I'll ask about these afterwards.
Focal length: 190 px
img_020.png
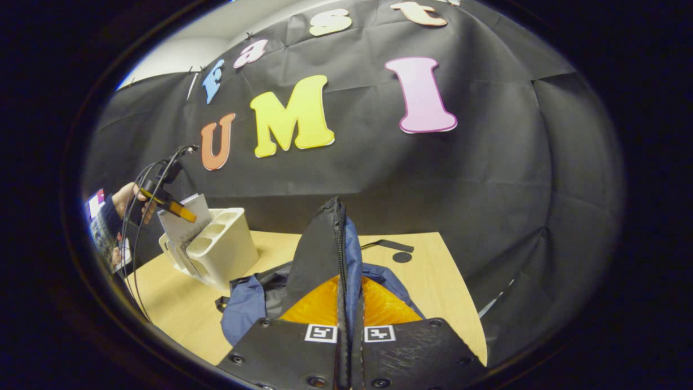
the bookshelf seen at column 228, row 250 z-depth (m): 0.396
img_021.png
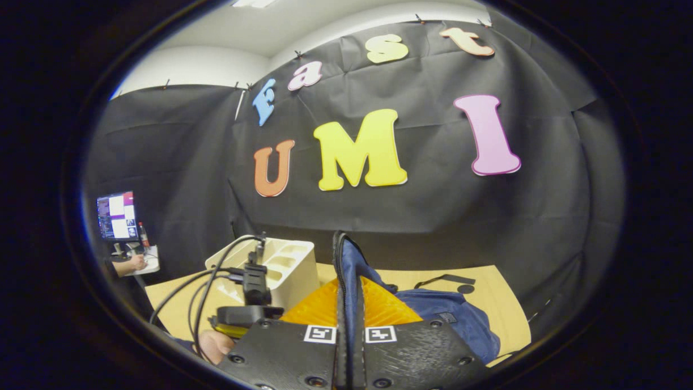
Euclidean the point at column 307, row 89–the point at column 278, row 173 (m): 0.542
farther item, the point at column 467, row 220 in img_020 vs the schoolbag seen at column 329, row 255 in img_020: point at column 467, row 220 in img_020
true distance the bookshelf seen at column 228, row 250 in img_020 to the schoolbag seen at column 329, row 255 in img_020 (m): 0.402
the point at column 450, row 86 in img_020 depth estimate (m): 0.395
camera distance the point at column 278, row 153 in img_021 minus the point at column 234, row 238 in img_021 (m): -0.223
